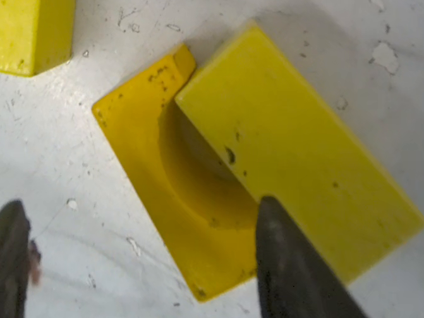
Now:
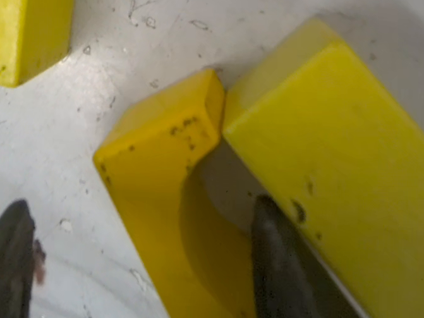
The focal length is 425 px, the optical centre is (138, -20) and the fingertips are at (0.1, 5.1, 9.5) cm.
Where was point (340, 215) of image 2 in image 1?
[259, 156]
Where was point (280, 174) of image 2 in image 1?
[217, 128]
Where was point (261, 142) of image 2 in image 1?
[202, 103]
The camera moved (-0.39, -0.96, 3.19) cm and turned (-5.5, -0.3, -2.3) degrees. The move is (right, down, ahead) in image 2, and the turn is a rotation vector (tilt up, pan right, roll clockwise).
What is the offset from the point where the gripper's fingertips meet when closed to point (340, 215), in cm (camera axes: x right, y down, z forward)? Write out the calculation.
In image 1: (259, 156)
Lens distortion: small
With the camera's turn undone = (259, 156) rotated by (5.5, 0.3, 2.3) degrees = (251, 115)
Shift in y = 115 − 215 = -100 px
Pixels from centre = 115 − (-20) = 135 px
Depth = (focal length × move down − pixels from centre × move ahead) ÷ shift = (425 × (-0.96) − 135 × 3.19) ÷ (-100) = (-408 − 430.65) ÷ (-100) = -838.65 ÷ (-100) = 8.4 cm
Right of the camera ≈ 4.0 cm
Down from the camera ≈ 4.3 cm
From the fingertips = (right, down, depth) − fingertips = (4.0, 4.3, 8.4) − (0.1, 5.1, 9.5) = (3.9, -0.8, -1.1) cm
Is that point where the fingertips would close? maybe
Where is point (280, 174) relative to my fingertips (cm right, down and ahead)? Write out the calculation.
In image 1: (217, 128)
Lens distortion: small
With the camera's turn undone = (217, 128) rotated by (5.5, 0.3, 2.3) degrees = (212, 87)
Shift in y = 87 − 174 = -87 px
Pixels from centre = 87 − (-20) = 107 px
Depth = (focal length × move down − pixels from centre × move ahead) ÷ shift = (425 × (-0.96) − 107 × 3.19) ÷ (-87) = (-408 − 341.33) ÷ (-87) = -749.33 ÷ (-87) = 8.6 cm
Right of the camera ≈ 2.9 cm
Down from the camera ≈ 3.7 cm
From the fingertips = (right, down, depth) − fingertips = (2.9, 3.7, 8.6) − (0.1, 5.1, 9.5) = (2.8, -1.4, -0.9) cm
Is that point where the fingertips would close? maybe
